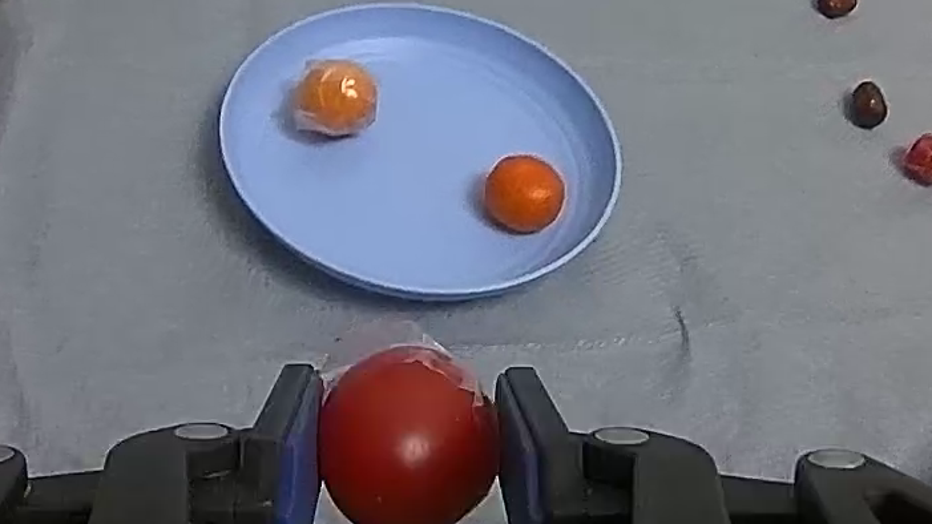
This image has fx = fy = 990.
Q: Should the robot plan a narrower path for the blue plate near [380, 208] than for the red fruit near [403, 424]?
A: no
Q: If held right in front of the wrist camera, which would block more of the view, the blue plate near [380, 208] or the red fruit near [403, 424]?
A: the blue plate
